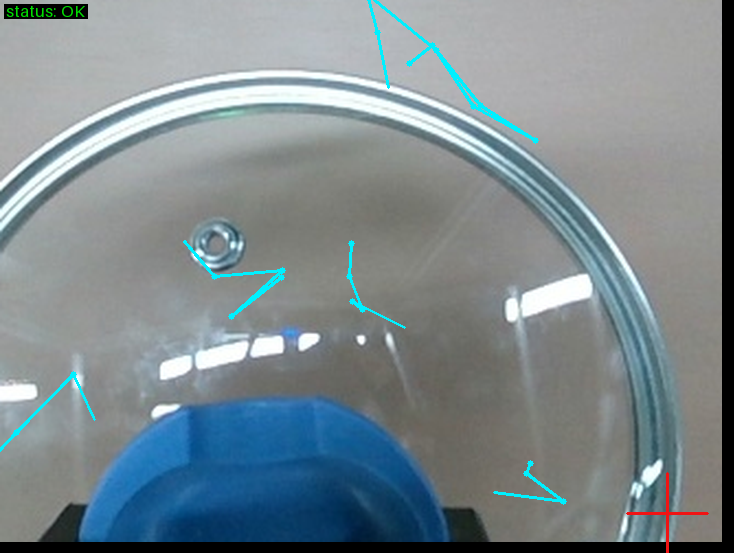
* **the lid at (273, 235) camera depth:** 34.3 centimeters.
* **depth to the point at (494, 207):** 34.2 centimeters.
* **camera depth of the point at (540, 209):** 19.3 centimeters.
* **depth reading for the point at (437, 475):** 34.2 centimeters.
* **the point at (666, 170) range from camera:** 34.7 centimeters.
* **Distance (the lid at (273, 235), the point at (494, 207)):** 8.9 centimeters.
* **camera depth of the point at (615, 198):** 34.9 centimeters.
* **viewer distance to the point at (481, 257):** 34.2 centimeters.
